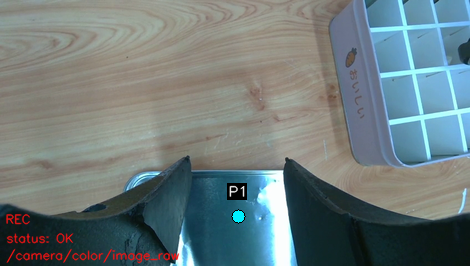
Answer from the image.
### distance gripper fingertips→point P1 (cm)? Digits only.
10.9

